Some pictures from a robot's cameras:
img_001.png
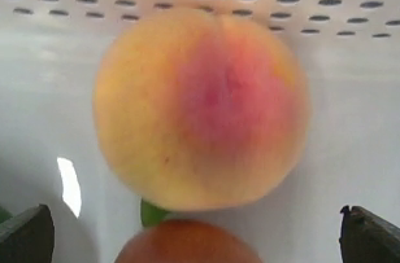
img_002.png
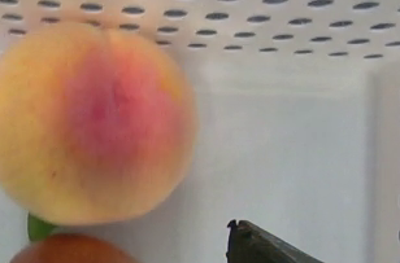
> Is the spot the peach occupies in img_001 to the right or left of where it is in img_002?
right
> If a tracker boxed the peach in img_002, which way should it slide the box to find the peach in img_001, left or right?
right
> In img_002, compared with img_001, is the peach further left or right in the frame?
left
